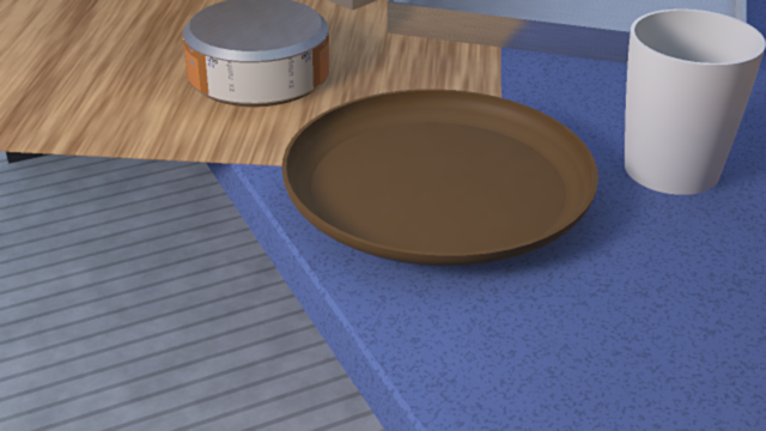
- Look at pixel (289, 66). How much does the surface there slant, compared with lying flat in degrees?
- 90 deg
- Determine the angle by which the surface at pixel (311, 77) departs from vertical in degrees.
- 0 deg
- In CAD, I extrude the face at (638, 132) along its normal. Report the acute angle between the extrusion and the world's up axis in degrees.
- 84 deg
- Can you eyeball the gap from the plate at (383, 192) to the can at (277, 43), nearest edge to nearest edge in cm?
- 4.2 cm
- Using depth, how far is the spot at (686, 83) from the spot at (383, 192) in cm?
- 15.4 cm
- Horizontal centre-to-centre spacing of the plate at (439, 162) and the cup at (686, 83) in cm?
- 12.7 cm
